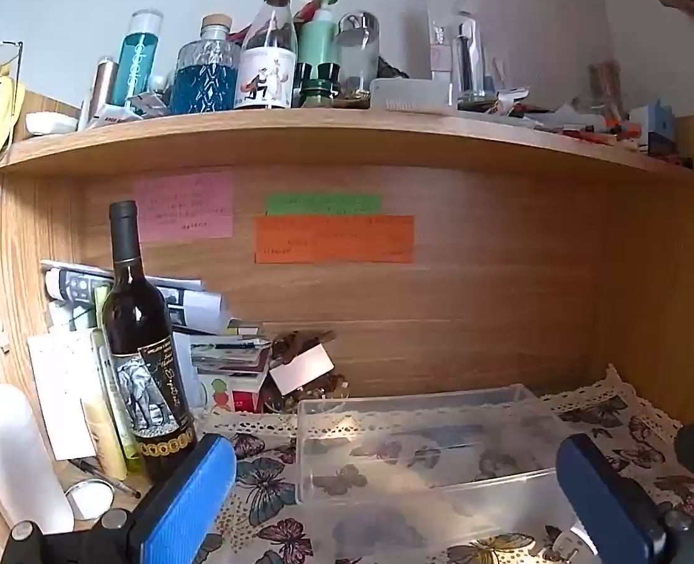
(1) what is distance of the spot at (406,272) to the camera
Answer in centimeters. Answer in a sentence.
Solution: Relative to the camera, the spot at (406,272) sits at a depth of 51.3 cm.
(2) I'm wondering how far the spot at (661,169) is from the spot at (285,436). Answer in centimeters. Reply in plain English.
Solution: Straight-line distance, the spot at (285,436) to the spot at (661,169): 50.5 cm.
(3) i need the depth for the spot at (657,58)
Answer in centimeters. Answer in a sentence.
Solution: Relative to the camera, the spot at (657,58) sits at a depth of 37.4 cm.
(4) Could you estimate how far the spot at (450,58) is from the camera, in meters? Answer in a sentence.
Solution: The spot at (450,58) lies at roughly 0.424 m from the camera.
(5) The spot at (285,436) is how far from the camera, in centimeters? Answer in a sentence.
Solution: The spot at (285,436) is at a depth of 40.8 cm.
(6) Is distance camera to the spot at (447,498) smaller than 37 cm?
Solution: yes
